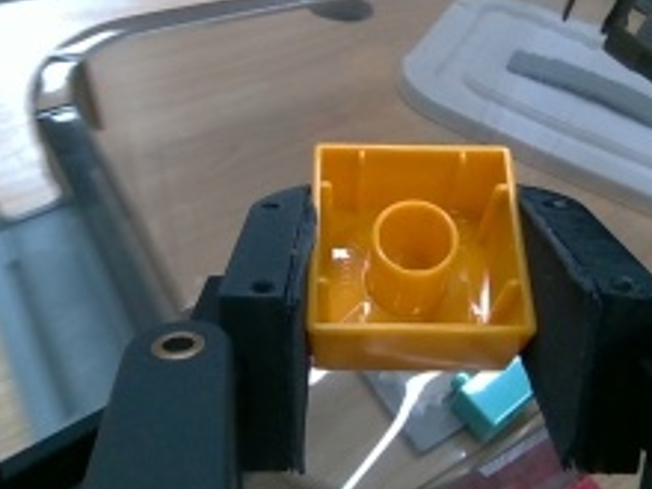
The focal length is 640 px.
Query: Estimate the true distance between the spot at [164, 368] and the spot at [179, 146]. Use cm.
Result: Around 16.5 cm.
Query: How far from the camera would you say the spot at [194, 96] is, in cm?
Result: Around 21.0 cm.
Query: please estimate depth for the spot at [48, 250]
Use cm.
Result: Around 15.9 cm.
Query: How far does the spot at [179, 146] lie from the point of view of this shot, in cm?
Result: Around 22.1 cm.
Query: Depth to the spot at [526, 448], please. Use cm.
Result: Around 11.0 cm.
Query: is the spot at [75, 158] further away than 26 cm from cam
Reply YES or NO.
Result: NO.
